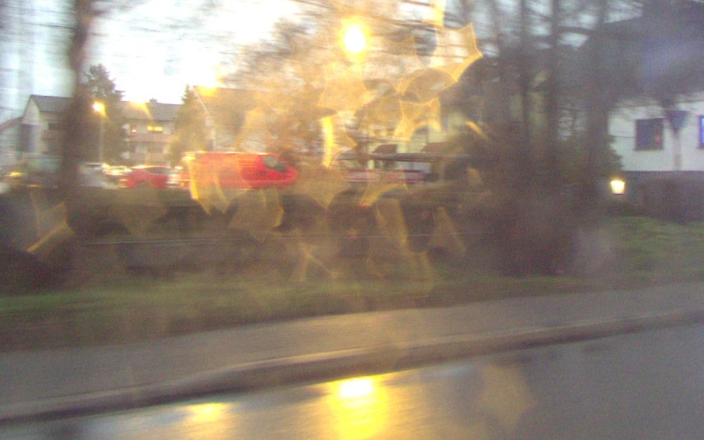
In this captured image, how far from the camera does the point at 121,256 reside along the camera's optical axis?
12.7 metres

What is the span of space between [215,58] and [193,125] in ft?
162

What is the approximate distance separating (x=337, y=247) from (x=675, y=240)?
6.88 meters

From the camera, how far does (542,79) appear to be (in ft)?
47.1

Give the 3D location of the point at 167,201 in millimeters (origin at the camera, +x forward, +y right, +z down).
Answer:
(13909, -3474, -351)

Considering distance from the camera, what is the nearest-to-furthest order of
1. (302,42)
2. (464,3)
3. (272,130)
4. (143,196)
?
(464,3) < (143,196) < (302,42) < (272,130)

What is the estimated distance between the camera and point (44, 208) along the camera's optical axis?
874 cm

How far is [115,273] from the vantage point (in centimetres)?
1232

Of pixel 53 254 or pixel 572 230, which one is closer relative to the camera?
pixel 53 254

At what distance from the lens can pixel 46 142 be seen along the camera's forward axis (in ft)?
29.8

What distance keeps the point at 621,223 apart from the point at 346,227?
6.74 metres

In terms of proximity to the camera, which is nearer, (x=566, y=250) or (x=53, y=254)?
(x=53, y=254)

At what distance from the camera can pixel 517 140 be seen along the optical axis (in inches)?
572

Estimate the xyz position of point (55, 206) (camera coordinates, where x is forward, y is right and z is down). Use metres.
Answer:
(8.76, -3.51, -0.17)

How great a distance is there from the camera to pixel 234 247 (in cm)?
1355

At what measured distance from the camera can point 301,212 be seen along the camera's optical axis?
1487 centimetres

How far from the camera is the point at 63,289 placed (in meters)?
8.44

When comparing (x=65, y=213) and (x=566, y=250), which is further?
(x=566, y=250)

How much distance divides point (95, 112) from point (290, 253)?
5644 mm

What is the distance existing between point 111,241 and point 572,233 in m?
8.82

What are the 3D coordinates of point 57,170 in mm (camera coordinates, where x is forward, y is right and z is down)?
(8942, -3575, -584)

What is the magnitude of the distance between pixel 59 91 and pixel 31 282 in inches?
91.1

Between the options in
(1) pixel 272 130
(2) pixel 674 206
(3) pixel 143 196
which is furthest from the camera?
(1) pixel 272 130
